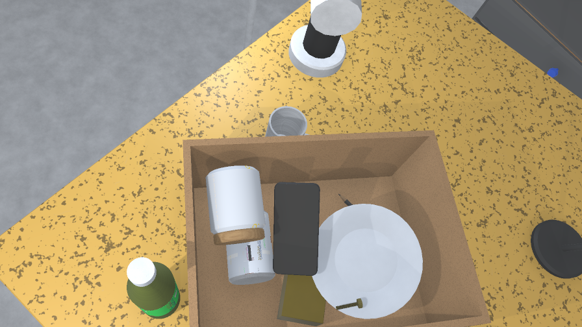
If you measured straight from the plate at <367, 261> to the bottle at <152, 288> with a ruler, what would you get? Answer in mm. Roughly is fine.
Roughly 332 millimeters
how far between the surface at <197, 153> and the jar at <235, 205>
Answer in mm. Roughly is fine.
Roughly 105 millimeters
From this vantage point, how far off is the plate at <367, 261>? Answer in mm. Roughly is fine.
Roughly 694 millimeters
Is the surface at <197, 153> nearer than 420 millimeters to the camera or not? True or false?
False
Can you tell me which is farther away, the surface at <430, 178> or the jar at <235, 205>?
The surface at <430, 178>
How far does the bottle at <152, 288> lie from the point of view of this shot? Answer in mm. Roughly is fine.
Roughly 529 millimeters
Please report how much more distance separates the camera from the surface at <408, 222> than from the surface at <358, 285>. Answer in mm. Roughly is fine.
Roughly 110 millimeters
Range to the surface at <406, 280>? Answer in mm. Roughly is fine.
Roughly 663 millimeters
